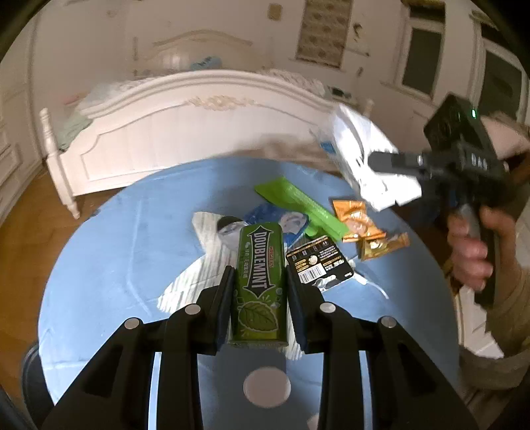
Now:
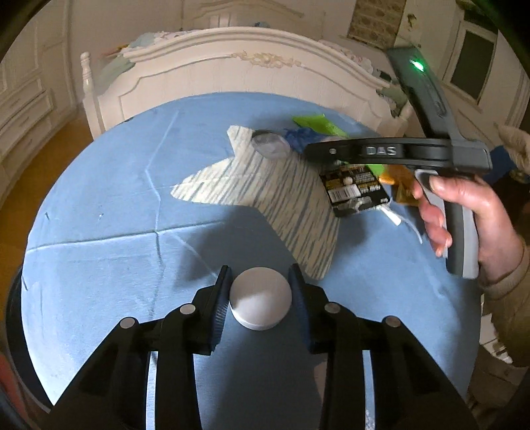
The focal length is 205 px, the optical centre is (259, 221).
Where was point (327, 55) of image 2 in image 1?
[279, 89]
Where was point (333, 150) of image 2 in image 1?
moved
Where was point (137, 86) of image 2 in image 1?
[97, 144]
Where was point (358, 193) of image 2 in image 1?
[323, 273]
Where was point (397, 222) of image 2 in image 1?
[363, 282]
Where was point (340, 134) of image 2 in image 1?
[301, 198]
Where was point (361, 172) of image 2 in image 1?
[325, 247]
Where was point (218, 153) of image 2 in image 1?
[189, 252]
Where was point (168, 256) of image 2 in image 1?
hidden
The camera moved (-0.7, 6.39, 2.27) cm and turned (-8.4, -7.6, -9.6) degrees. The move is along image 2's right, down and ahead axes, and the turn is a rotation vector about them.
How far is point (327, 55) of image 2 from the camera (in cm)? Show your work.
Match in image 1: (279, 89)
Lens distortion: too large to triangulate
Estimated depth ≈ 69.4 cm
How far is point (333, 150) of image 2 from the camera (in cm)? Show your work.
Match in image 1: it moved, so can't triangulate
Estimated depth ≈ 17.5 cm
